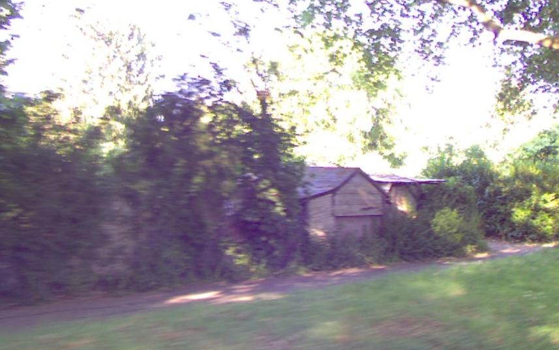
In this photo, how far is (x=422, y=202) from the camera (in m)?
20.1

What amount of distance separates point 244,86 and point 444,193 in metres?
7.50

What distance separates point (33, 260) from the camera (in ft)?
34.2

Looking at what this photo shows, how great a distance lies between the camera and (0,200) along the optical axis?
9.85 m

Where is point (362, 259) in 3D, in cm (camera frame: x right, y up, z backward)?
(205, -205, -1645)

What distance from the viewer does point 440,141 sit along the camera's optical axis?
3123cm

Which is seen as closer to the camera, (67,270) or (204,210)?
(67,270)

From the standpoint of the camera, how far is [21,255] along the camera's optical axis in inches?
401

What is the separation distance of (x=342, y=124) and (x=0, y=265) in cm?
4809

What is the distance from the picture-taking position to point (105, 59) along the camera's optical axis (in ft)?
219

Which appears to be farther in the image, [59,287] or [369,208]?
[369,208]

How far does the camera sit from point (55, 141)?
413 inches

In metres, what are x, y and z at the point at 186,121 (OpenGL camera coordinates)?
(-1.93, 1.05, -13.20)

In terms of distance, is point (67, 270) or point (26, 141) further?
point (67, 270)

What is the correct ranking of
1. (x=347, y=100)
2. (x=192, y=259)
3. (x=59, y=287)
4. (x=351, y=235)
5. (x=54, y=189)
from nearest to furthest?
(x=54, y=189) → (x=59, y=287) → (x=192, y=259) → (x=351, y=235) → (x=347, y=100)

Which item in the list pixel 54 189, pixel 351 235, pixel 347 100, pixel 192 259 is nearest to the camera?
pixel 54 189

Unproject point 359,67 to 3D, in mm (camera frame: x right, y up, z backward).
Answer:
(2403, 3181, -20131)

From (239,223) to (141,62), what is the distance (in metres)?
61.5

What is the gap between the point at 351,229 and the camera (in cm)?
1628

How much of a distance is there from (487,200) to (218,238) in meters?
14.2

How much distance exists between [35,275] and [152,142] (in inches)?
131

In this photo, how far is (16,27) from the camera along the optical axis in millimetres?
9997

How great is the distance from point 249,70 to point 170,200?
471cm
